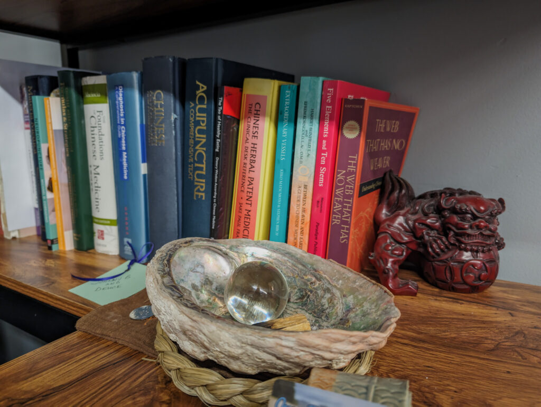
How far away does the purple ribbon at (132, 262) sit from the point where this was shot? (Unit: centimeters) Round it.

The camera is 55 centimetres from the purple ribbon at (132, 262).

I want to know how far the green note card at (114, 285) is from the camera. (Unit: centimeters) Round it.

50 centimetres.

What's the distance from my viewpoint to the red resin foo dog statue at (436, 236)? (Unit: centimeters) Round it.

49 centimetres from the camera.

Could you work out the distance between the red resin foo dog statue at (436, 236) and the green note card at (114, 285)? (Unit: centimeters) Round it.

Straight line: 33 centimetres.

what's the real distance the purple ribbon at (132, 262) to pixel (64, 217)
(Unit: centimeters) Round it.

Roughly 13 centimetres in a straight line.

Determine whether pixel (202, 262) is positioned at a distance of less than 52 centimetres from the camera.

yes

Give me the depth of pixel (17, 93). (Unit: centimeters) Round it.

62 centimetres from the camera.

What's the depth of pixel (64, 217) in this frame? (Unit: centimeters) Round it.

Close to 60 centimetres.

